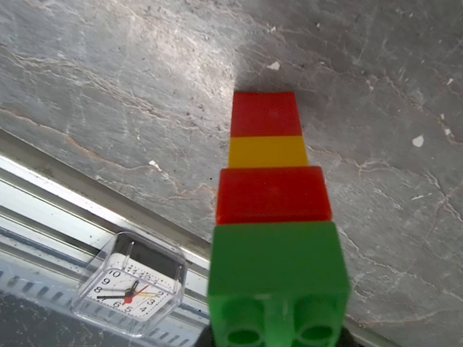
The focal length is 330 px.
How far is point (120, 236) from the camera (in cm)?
22.5
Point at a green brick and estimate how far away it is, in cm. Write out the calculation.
Location: (278, 277)
Endpoints: (211, 324), (343, 319)
Apparent size = √((343 − 211)² + (324 − 319)²) = 132 px
Physical size ≈ 3.0 cm
Depth = focal length × physical size ÷ apparent size = 330 × 3.0 ÷ 132 = 7.5 cm
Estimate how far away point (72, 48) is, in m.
0.152
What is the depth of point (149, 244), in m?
0.233
